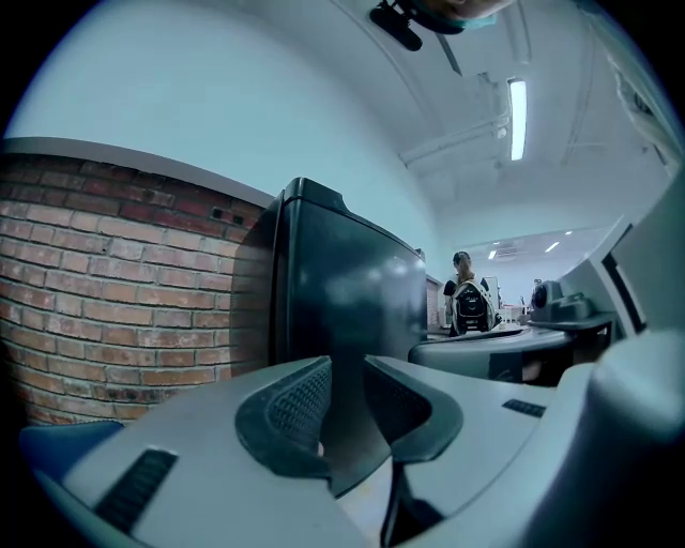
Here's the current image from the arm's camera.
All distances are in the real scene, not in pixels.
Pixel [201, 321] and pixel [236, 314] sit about 21.6cm from each other.
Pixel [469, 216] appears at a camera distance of 252.7cm.
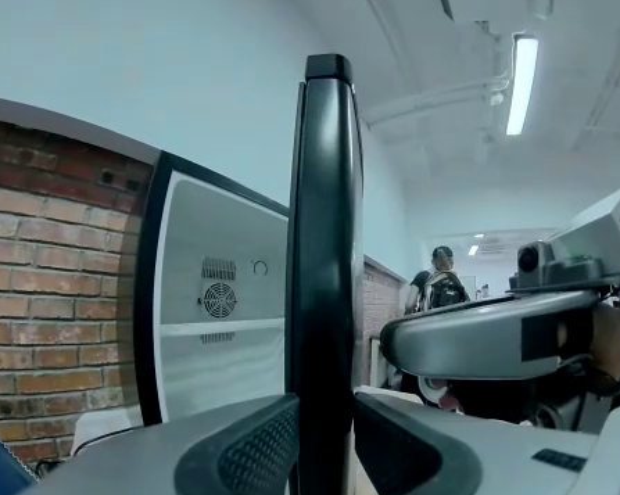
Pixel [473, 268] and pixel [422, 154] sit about 288.2cm from each other.
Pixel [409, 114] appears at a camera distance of 181.3cm.
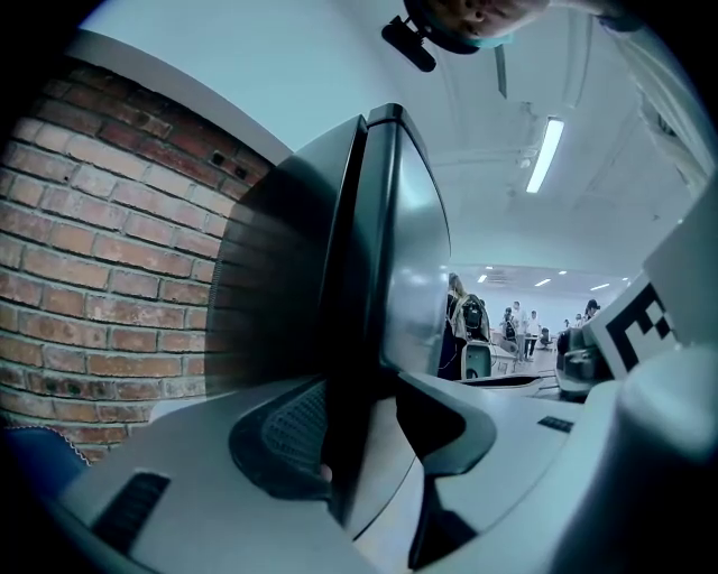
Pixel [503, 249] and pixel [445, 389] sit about 363.1cm from each other.
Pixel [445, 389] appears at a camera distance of 6.6cm.
